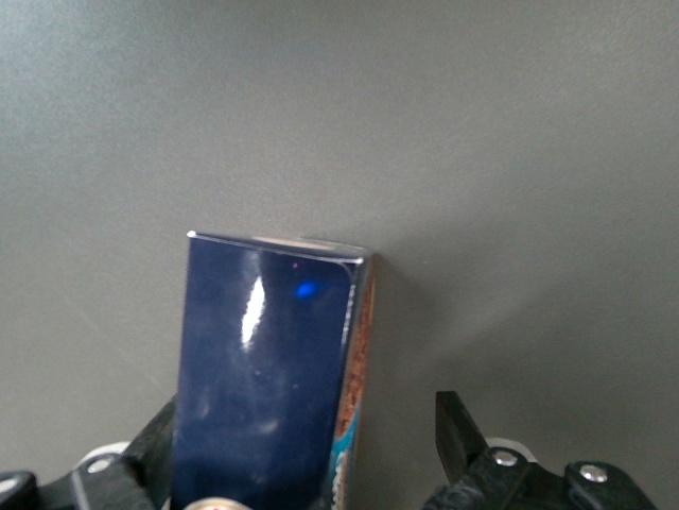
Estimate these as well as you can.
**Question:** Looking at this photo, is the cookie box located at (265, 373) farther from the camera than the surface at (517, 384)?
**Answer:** nope

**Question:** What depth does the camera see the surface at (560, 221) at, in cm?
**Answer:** 19.4 cm.

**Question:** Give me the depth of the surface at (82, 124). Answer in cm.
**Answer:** About 22.5 cm from the camera.

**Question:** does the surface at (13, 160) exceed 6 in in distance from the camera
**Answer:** yep

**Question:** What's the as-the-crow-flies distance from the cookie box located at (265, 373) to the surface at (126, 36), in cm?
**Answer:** 21.6 cm

